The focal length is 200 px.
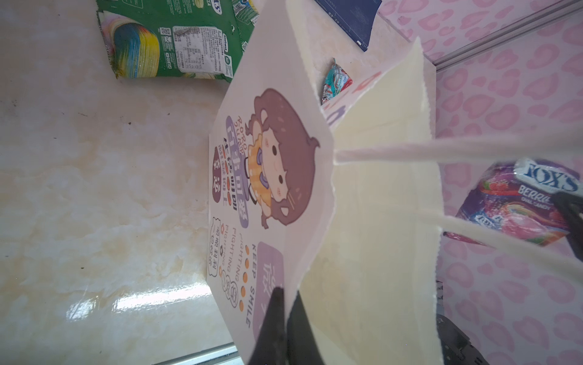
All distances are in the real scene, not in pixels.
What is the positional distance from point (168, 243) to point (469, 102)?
0.943m

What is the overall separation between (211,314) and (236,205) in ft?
0.779

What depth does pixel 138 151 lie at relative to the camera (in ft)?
0.869

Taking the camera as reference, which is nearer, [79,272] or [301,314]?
[301,314]

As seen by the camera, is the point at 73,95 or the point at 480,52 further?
the point at 480,52

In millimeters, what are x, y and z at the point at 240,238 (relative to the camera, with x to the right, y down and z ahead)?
(-32, 38, 148)

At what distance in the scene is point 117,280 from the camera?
249mm

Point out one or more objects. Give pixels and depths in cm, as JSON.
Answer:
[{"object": "paper bag", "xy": [271, 164], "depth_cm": 10.4}]

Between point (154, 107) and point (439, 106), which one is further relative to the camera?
point (439, 106)

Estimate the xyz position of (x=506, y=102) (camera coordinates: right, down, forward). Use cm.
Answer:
(66.9, -22.4, 61.3)

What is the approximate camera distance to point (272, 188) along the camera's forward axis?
10.3cm

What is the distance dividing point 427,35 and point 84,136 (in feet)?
2.922

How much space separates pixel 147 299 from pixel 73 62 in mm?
280

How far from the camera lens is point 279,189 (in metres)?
0.098

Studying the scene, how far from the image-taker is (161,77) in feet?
0.919

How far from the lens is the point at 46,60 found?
224 mm

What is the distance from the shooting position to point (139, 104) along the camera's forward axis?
0.874 feet

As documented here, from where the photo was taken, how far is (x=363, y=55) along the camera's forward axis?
51.4 centimetres
